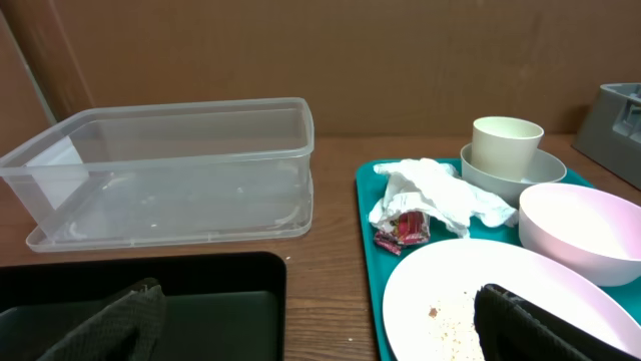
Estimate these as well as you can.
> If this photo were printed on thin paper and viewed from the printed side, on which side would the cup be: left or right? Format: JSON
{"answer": "right"}
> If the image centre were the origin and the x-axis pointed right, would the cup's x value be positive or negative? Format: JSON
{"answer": "positive"}
